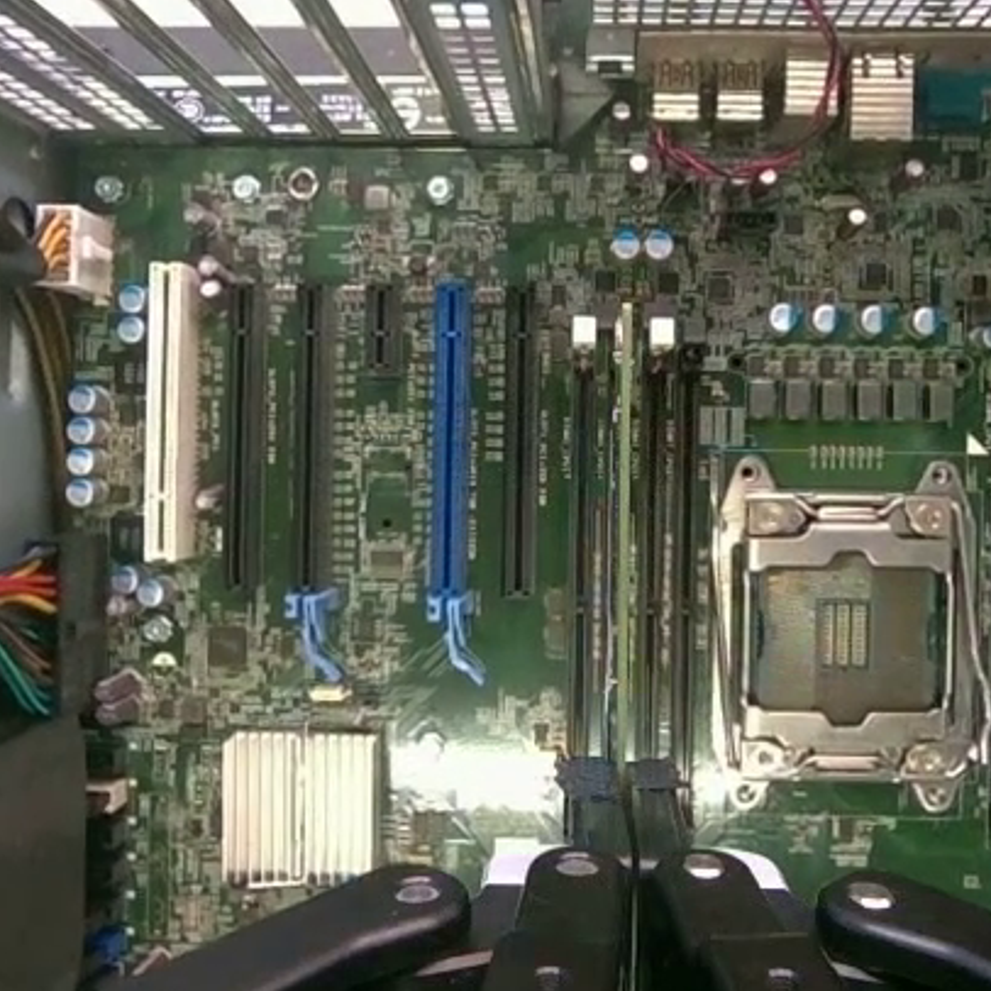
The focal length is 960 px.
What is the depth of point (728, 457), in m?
0.28
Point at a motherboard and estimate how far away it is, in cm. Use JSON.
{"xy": [506, 467], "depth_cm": 28.4}
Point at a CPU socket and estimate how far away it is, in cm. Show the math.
Pixel: (853, 674)
Edges: (851, 494), (851, 779)
Size in pixels = 779 - 494 = 285 px
Physical size ≈ 8.3 cm
Depth = focal length · physical size / size in pixels = 960 · 8.3 / 285 = 28.0 cm
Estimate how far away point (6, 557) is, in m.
0.27
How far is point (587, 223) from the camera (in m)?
0.29
